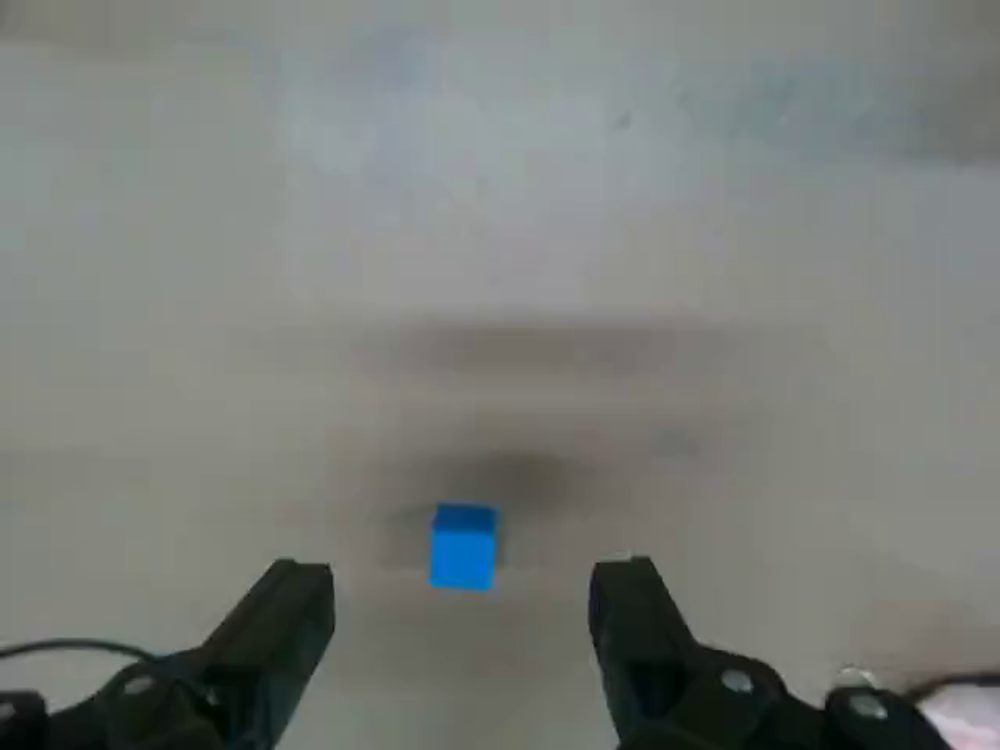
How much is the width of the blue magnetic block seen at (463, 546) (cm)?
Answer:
About 3.7 cm.
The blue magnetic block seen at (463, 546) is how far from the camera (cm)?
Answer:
About 33.3 cm.
